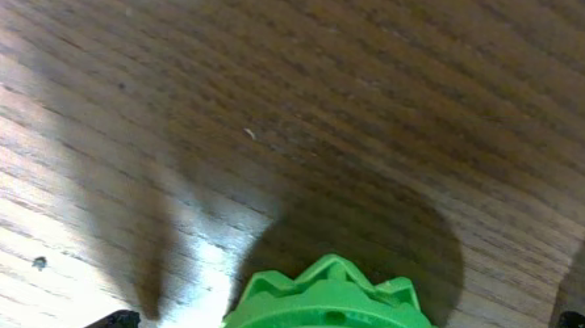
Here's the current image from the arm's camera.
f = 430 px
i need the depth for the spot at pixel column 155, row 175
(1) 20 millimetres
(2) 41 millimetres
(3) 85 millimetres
(3) 85 millimetres
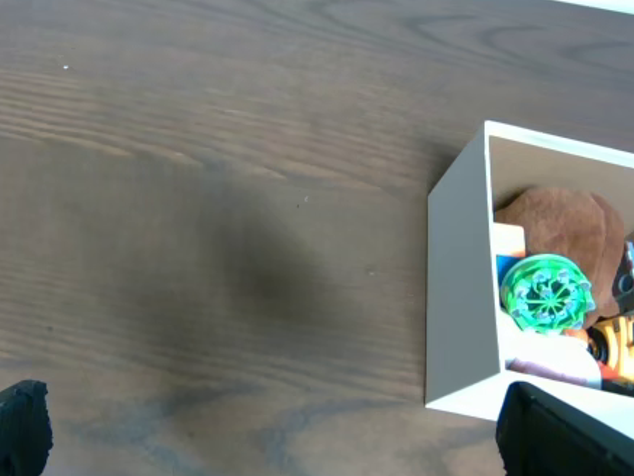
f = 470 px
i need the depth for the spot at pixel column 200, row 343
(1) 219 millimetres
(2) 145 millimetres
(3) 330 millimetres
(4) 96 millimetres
(3) 330 millimetres
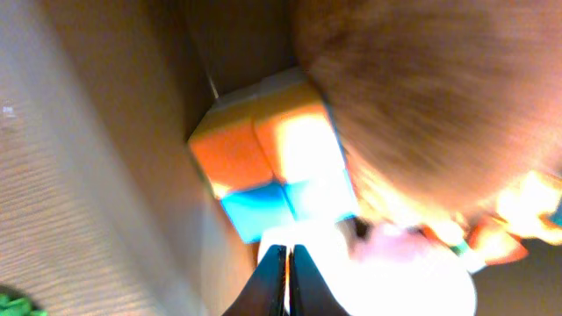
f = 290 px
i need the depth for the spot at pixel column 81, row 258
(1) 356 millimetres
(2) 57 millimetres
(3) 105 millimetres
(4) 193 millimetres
(4) 193 millimetres
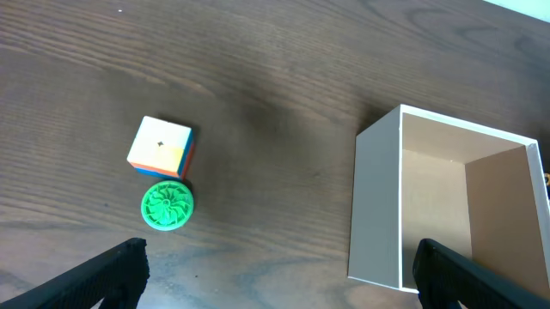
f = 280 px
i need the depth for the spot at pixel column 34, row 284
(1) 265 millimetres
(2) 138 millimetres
(1) 265 millimetres
